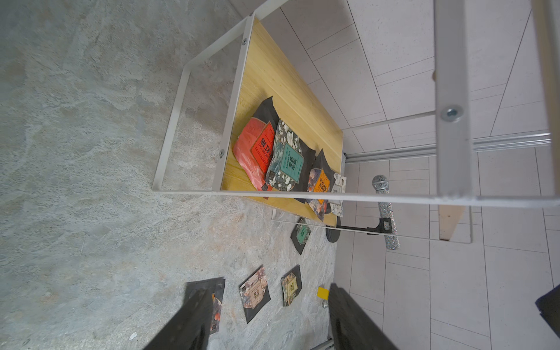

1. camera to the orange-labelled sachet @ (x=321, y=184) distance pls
The orange-labelled sachet @ (x=321, y=184) sits about 32.5 cm away.
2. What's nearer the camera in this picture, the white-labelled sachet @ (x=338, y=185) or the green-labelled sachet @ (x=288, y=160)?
the green-labelled sachet
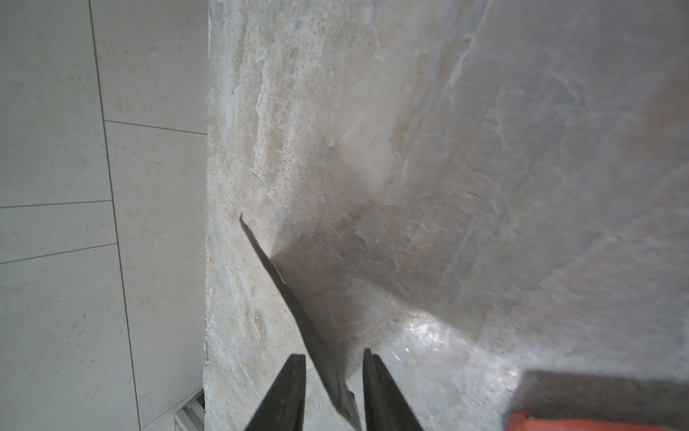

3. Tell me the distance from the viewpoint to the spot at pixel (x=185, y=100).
It's 21.8 cm away.
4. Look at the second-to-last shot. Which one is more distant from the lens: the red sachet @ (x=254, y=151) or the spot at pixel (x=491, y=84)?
I'd go with the spot at pixel (x=491, y=84).
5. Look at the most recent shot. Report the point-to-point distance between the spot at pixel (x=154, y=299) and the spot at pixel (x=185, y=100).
Looks like 20.6 cm.
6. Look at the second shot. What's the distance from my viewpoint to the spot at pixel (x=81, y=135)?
Roughly 18.1 cm from the viewpoint.
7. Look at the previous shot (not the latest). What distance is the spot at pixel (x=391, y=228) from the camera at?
I'd estimate 62.5 cm.
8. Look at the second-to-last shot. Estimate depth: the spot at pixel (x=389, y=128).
The camera is 70.9 cm from the spot at pixel (x=389, y=128).
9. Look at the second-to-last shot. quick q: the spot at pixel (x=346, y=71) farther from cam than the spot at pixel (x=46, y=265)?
Yep.
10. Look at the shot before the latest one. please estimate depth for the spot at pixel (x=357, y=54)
It's roughly 49.2 cm from the lens.
